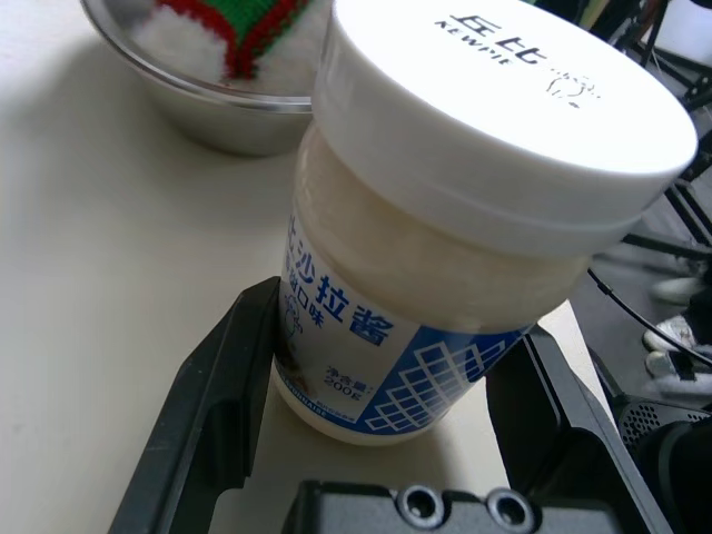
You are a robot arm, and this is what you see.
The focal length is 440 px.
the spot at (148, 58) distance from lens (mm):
149
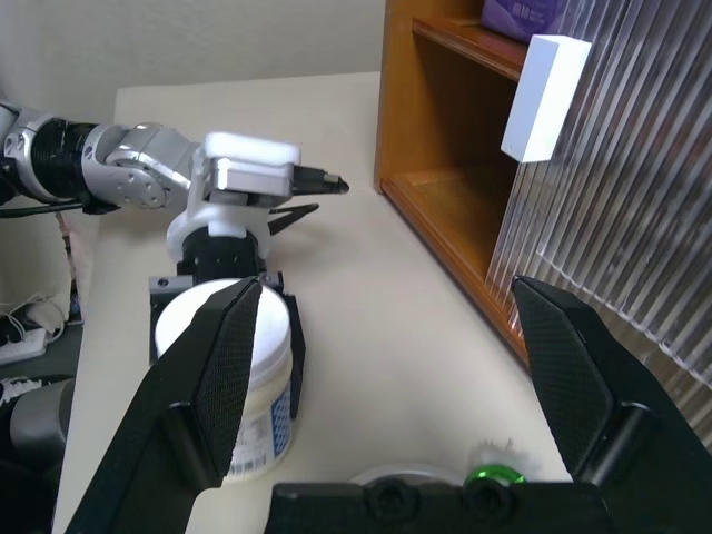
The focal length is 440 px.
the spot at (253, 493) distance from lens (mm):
252
